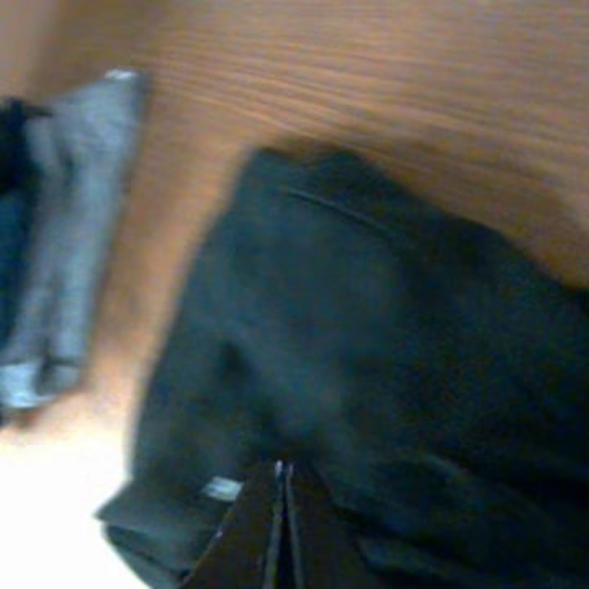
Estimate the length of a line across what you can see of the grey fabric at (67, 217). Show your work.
Real size ≈ 25.3 cm
Edges: (34, 404), (91, 85)
Size in the image = √((91 - 34)² + (404 - 85)²) = 324 px
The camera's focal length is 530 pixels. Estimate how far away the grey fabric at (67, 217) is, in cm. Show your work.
Distance = focal length · real size / size in the image = 530 · 25.3 / 324 = 41.4 cm
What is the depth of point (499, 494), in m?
0.134
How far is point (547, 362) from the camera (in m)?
0.142
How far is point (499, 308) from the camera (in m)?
0.153
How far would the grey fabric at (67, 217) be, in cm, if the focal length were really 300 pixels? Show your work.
Distance = focal length · real size / size in the image = 300 · 25.3 / 324 = 23.4 cm
